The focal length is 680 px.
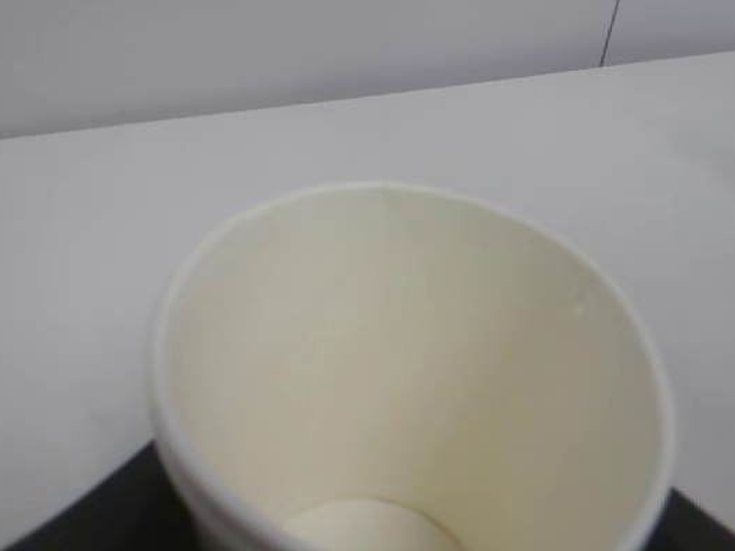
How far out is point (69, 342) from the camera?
20.3cm

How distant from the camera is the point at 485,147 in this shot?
33.5 cm

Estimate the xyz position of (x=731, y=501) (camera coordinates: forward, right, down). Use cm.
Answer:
(17.7, 9.4, 5.8)

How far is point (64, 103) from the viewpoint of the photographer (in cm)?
31.6

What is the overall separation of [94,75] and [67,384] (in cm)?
18.0

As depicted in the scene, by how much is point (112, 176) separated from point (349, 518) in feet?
0.628

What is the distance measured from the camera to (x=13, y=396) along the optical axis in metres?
0.186

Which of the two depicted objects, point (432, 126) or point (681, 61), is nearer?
point (432, 126)

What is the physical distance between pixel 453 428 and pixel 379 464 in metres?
0.021

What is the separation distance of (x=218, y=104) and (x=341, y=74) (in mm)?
71

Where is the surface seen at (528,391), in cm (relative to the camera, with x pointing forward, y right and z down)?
(11.5, 2.7, 2.0)

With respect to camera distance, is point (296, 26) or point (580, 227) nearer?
point (580, 227)

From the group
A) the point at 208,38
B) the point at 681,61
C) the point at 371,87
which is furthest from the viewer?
the point at 681,61

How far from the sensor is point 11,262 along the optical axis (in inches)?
9.12

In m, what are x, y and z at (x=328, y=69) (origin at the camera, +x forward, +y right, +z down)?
(0.372, -0.021, -0.113)

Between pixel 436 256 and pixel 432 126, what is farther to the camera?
pixel 432 126

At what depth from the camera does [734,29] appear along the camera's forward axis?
51.7 cm

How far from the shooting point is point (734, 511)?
0.571ft

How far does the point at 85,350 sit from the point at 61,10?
0.563ft

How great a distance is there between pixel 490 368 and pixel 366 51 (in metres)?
0.294

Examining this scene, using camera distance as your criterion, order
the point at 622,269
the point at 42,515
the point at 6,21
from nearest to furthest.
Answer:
the point at 42,515 → the point at 622,269 → the point at 6,21

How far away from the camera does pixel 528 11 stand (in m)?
0.416

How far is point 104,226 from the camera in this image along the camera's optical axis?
9.97 inches
